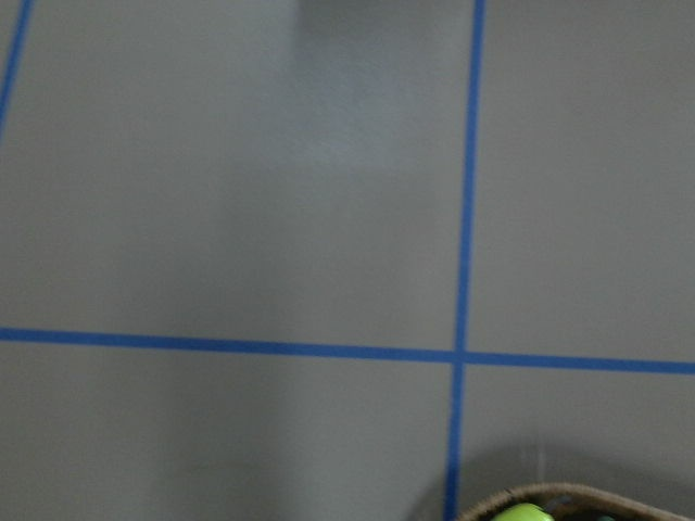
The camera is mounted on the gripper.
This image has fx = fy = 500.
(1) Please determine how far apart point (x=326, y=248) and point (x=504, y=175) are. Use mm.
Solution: 133 millimeters
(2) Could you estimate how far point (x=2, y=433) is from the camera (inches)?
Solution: 11.7 inches
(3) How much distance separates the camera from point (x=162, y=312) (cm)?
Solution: 31.3 centimeters
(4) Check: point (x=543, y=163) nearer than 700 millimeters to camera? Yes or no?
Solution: yes
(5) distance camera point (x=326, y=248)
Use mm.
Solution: 325 millimeters
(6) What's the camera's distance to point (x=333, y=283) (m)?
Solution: 0.327 meters
